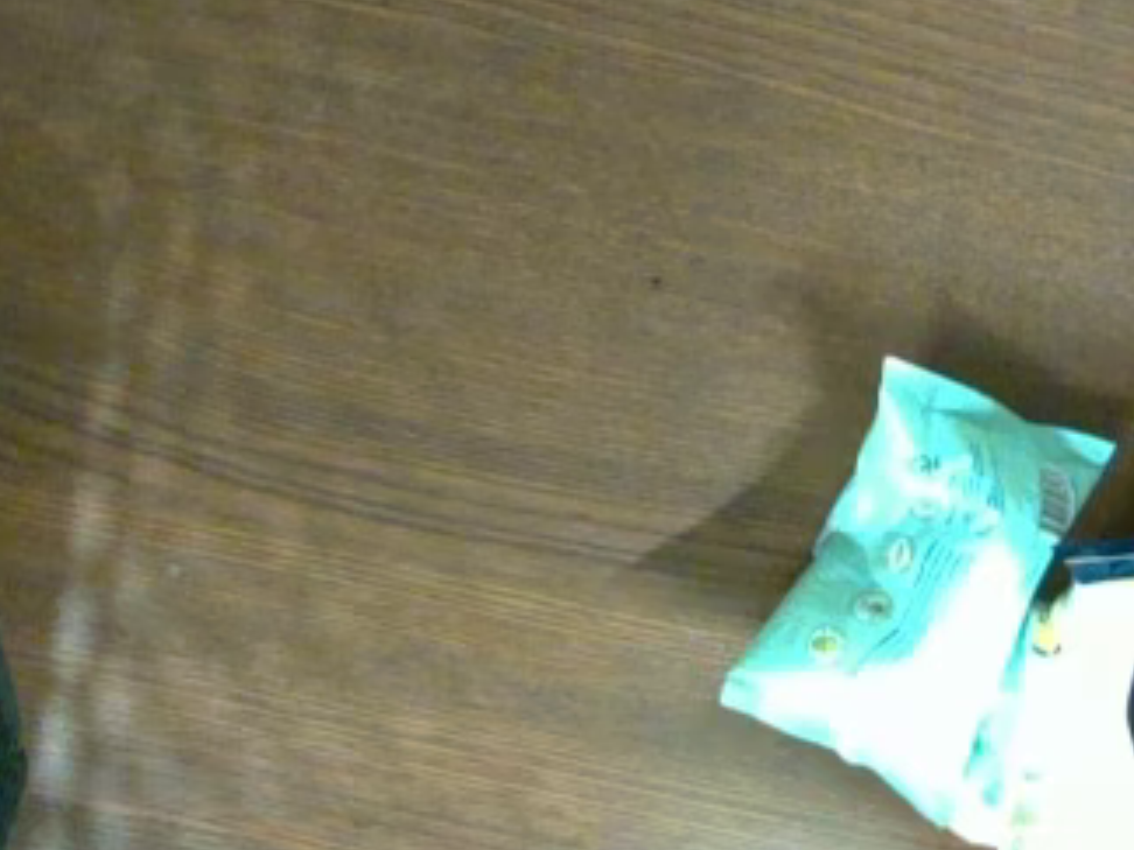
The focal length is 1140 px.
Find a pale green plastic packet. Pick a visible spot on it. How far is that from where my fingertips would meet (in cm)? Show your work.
Where the fingertips would meet: pixel (571, 671), depth ≈ 9.5 cm
Pale green plastic packet: pixel (869, 673), depth ≈ 33.2 cm
Forward = object depth - fingertip depth = 33.2 - 9.5 = 23.7 cm
Right of the fingertips ≈ 8.5 cm
Down from the fingertips ≈ 8.5 cm
Straight-line distance = √(forward² + right² + down²) = √(23.7² + 8.5² + 8.5²) = 26.6 cm
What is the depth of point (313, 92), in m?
0.376
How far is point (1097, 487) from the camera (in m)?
0.383
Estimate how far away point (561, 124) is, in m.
0.380
